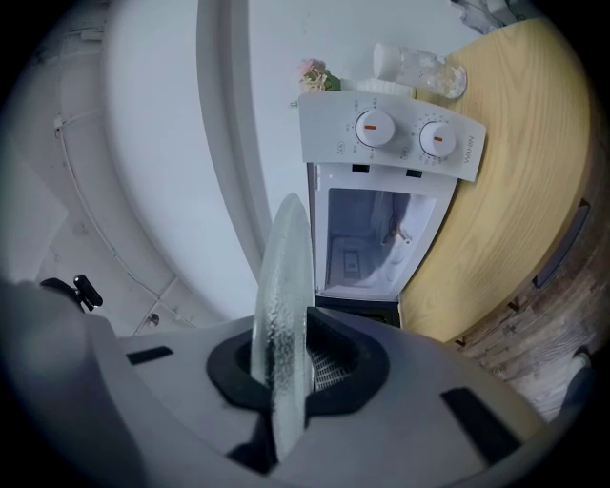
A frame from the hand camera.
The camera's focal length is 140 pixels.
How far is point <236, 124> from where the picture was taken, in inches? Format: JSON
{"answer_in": 21.1}
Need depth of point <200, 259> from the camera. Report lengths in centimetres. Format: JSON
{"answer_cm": 112.2}
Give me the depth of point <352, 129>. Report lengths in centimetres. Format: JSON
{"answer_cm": 12.4}
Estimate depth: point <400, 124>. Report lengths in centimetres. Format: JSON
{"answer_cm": 10.5}
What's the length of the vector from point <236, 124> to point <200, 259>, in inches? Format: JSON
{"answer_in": 44.2}
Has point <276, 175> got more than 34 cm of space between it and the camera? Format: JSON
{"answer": true}
